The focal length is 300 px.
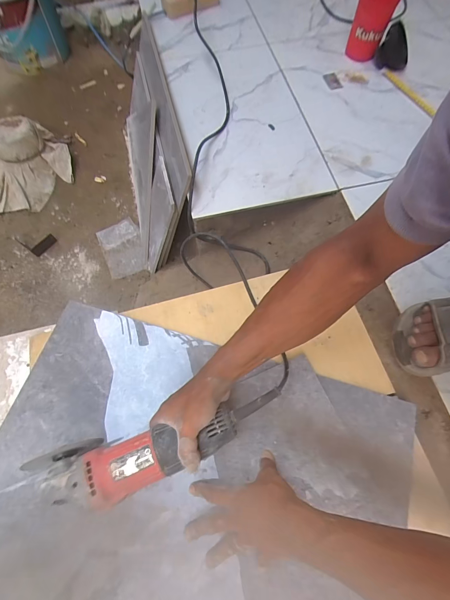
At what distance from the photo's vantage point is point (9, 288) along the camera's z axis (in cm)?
80.6

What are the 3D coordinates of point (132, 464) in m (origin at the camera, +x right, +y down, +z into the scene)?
(-0.111, 0.198, 0.364)

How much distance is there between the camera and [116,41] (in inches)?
45.89

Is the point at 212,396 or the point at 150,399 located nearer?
the point at 212,396

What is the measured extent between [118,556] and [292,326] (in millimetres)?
373

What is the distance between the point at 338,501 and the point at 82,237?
2.802ft

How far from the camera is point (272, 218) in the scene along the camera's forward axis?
66.3 centimetres

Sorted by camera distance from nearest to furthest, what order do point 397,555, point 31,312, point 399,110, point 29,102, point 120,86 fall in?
point 397,555 → point 399,110 → point 31,312 → point 29,102 → point 120,86

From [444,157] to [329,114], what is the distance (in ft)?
1.992

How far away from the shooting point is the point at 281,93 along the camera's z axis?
724mm

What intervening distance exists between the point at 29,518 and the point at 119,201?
2.559 feet

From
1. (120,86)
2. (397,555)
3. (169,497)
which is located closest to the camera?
(397,555)

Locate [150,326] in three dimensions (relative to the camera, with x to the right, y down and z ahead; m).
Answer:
(-0.128, 0.046, 0.522)

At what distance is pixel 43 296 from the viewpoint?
800mm

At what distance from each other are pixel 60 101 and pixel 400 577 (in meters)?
1.376

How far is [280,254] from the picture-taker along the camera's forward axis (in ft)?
2.076

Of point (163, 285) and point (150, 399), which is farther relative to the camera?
point (163, 285)

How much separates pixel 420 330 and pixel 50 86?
54.56 inches

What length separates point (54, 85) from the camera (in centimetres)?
109.6

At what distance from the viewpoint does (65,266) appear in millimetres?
828

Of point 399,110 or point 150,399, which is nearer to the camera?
point 150,399

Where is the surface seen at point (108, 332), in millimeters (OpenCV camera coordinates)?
(-200, 55, 518)

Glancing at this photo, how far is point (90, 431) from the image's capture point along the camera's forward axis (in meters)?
0.458
